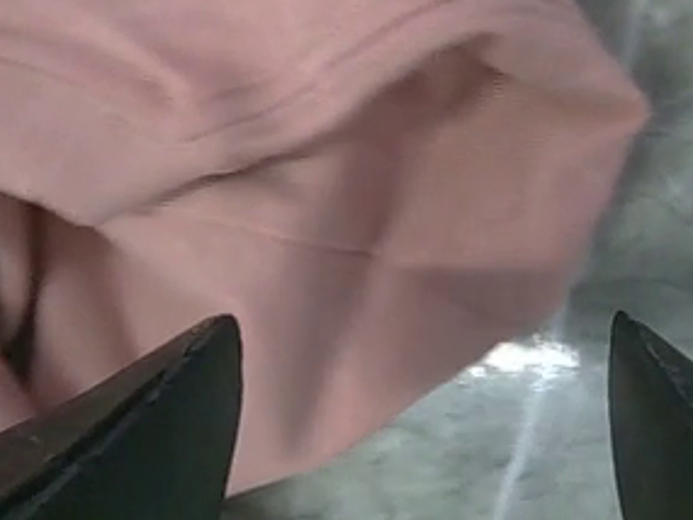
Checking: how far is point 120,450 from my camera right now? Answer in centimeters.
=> 10 centimeters
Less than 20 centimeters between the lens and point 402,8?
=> Yes
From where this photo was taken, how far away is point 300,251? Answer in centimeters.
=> 17 centimeters
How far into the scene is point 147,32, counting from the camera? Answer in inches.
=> 6 inches
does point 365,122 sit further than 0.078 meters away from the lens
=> Yes
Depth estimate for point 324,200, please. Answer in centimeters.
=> 17 centimeters
